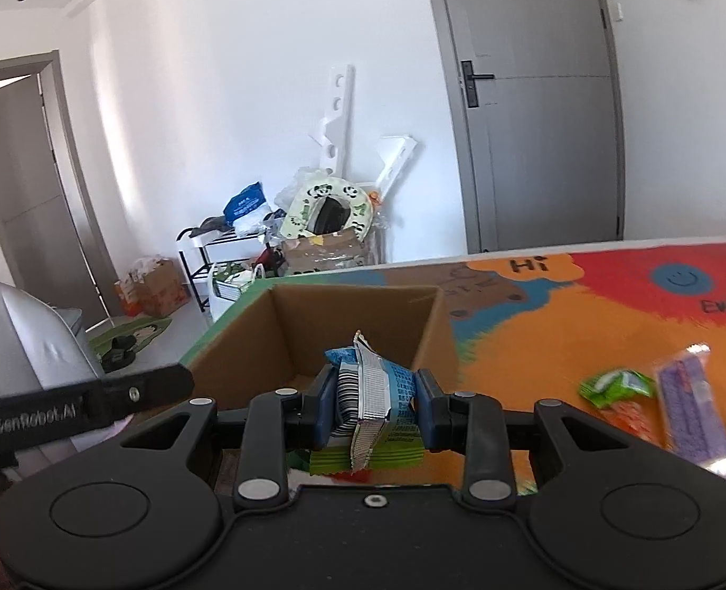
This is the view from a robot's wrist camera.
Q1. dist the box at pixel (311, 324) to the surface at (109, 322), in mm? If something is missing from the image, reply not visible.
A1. 2819

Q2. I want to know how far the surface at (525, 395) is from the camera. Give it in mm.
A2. 305

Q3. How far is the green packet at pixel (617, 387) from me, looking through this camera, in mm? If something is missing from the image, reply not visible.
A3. 251

